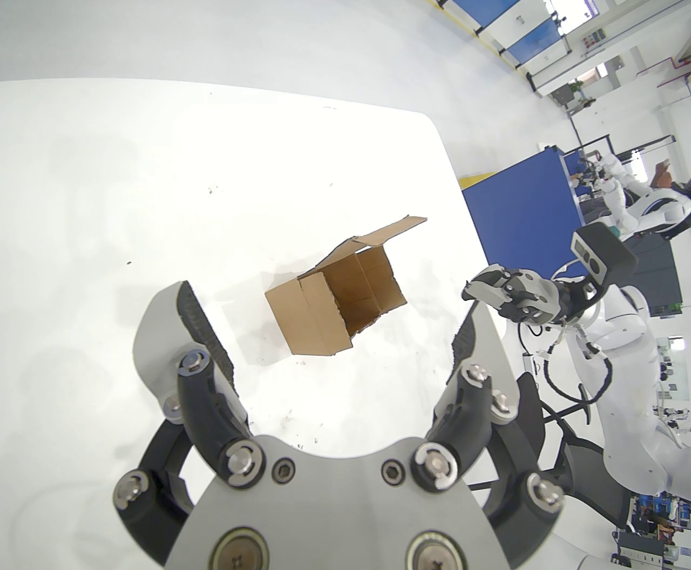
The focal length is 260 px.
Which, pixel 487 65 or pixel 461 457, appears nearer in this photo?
pixel 461 457

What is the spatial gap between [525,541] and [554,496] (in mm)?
14

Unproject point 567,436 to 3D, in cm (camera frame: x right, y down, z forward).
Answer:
(128.5, 80.4, 133.9)

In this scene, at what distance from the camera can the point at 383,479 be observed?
0.057m

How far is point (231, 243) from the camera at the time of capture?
28.5cm

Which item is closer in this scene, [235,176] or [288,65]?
[235,176]

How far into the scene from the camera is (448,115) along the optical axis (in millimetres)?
2535

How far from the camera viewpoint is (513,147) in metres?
3.582

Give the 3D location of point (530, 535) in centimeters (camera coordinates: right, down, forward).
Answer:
(4.7, 5.9, 5.6)

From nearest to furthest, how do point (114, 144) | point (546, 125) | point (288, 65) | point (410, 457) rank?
point (410, 457) < point (114, 144) < point (288, 65) < point (546, 125)

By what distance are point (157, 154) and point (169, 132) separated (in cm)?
3.1

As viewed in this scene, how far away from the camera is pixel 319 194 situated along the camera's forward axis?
1.227 feet

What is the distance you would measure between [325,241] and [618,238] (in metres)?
0.332

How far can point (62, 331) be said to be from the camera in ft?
0.618

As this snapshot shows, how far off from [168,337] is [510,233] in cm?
161.3

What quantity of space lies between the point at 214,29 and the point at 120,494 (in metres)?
1.749

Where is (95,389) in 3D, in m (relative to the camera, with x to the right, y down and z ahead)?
(-0.193, 0.078, 0.194)

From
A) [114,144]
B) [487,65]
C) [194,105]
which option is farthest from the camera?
[487,65]

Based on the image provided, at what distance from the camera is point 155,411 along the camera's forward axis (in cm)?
21.7

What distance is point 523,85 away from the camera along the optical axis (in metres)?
4.600

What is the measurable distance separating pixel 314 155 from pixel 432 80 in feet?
9.819

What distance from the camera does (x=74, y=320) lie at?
19.5cm

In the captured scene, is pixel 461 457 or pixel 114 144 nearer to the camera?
pixel 461 457
